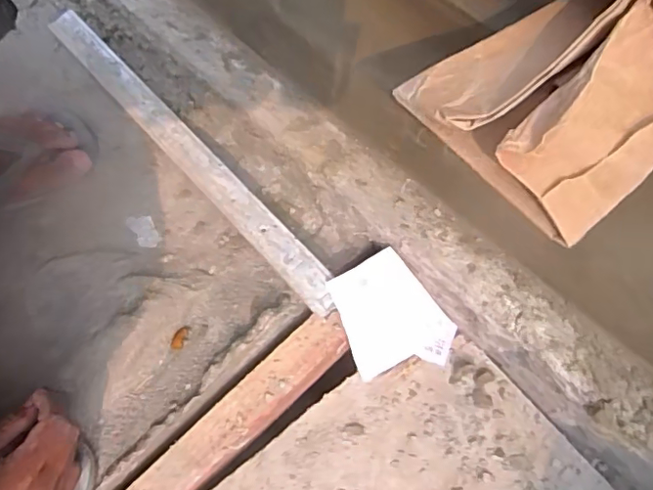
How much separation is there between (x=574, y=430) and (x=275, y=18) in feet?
1.485

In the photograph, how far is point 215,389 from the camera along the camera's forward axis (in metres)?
0.486

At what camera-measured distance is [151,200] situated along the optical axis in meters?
0.580

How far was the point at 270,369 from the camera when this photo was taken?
0.489 metres

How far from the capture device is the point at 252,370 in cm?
49.0

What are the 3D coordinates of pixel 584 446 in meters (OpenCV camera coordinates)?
(0.236, 0.185, 0.481)

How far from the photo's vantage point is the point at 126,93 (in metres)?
0.594

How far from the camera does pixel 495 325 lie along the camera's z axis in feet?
1.500

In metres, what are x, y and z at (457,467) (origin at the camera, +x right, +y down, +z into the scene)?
(0.117, 0.200, 0.472)

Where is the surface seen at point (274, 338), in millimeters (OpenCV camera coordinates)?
(-48, 87, 500)

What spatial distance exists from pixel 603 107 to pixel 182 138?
1.398ft

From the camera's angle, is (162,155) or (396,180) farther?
(162,155)

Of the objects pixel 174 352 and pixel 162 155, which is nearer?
pixel 174 352

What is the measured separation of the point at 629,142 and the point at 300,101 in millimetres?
374

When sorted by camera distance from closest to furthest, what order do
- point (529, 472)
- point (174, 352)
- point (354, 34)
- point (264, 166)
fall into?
1. point (354, 34)
2. point (529, 472)
3. point (174, 352)
4. point (264, 166)

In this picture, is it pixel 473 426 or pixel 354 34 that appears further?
pixel 473 426

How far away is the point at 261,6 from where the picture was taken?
0.494 metres

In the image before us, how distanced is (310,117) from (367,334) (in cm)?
21.6

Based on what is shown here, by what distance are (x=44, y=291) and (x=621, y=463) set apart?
0.559m

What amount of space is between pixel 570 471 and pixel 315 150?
376 mm

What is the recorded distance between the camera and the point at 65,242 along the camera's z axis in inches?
22.05

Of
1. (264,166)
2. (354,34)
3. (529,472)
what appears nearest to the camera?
(354,34)

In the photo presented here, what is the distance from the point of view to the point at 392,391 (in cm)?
50.2
